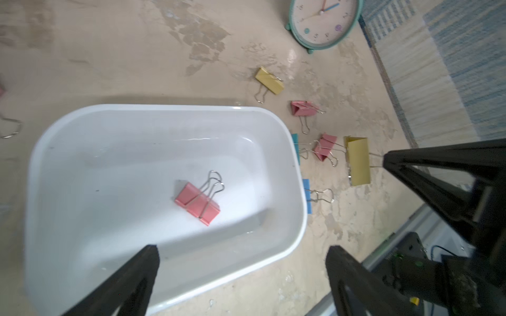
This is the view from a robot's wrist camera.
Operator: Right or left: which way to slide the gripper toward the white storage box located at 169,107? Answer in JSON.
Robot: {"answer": "left"}
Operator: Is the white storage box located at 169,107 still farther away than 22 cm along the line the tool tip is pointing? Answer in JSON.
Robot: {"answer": false}
